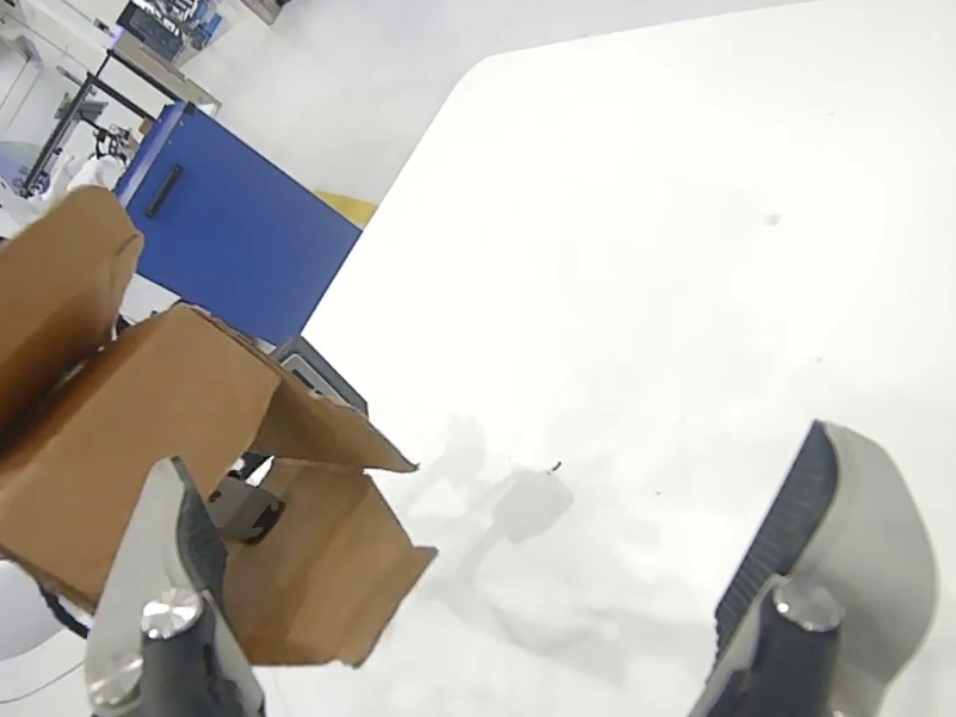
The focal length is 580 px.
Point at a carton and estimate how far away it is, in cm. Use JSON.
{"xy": [7, 378], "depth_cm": 14.2}
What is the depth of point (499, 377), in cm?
46.1
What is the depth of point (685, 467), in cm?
33.2
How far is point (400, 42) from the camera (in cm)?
308.7
